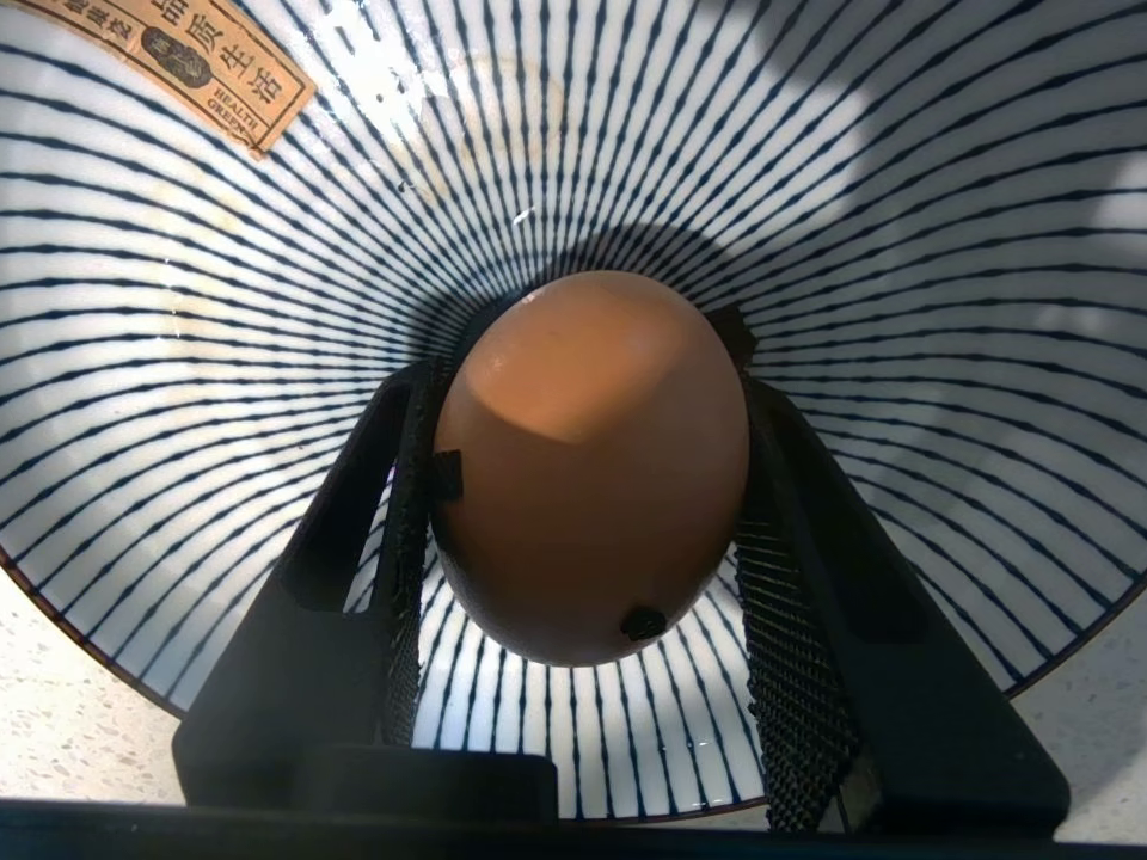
[INFO] width (the egg at pixel (592, 431)): 39 millimeters
[INFO] viewer distance to the egg at pixel (592, 431): 89 millimeters
